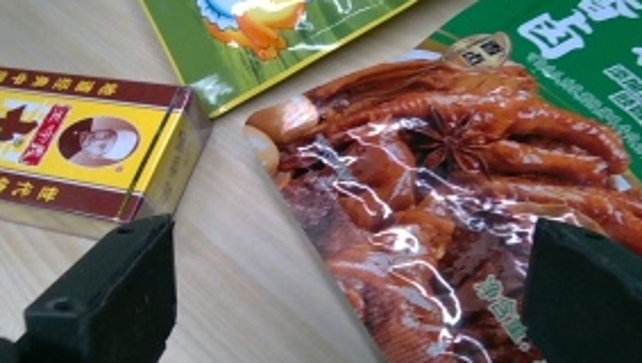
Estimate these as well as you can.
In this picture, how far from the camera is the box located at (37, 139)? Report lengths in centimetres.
17.9 cm
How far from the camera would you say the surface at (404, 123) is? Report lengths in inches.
6.9 in
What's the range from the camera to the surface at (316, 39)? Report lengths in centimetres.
20.3 cm
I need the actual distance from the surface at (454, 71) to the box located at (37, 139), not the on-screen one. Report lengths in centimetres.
15.7 cm
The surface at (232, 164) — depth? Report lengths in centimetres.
19.2 cm
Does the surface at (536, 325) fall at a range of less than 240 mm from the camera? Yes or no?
yes
